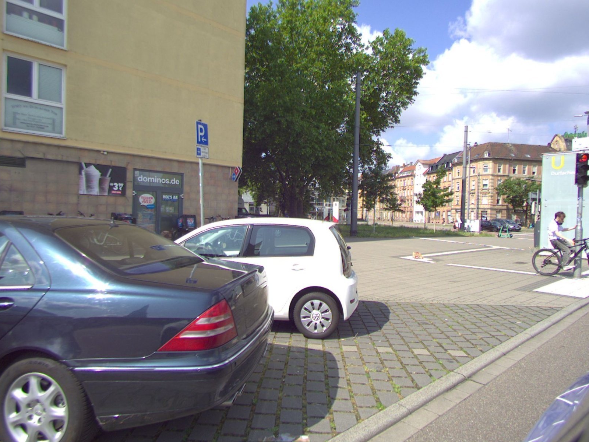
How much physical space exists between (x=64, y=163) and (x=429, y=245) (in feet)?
52.2

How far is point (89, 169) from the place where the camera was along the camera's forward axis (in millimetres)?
11759

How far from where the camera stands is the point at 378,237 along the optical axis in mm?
22110

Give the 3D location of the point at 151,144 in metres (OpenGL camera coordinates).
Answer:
(-5.25, 2.69, -13.06)

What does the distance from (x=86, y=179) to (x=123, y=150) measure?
1.57 m

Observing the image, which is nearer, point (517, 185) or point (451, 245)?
point (451, 245)

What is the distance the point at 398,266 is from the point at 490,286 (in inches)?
130

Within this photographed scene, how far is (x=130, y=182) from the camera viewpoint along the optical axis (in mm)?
12714

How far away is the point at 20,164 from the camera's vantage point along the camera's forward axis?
10.5 m

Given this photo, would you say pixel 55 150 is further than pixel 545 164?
No

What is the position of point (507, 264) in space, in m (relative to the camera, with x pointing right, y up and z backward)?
(7.00, -1.38, -12.50)

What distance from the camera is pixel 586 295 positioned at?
7590 millimetres

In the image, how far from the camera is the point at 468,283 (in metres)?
8.62

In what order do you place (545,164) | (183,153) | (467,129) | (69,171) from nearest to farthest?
1. (69,171)
2. (183,153)
3. (545,164)
4. (467,129)

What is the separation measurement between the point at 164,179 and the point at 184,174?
0.87 m

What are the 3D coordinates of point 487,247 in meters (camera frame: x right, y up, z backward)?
(9.61, -1.26, -18.89)

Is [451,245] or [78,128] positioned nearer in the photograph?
[78,128]

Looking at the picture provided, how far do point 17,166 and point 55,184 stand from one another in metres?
1.09

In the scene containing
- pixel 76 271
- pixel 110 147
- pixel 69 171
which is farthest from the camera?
pixel 110 147

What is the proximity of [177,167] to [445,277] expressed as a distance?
10011mm

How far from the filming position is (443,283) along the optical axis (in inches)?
345

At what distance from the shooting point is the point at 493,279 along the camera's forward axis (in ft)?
31.2

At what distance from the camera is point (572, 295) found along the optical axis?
7.62m
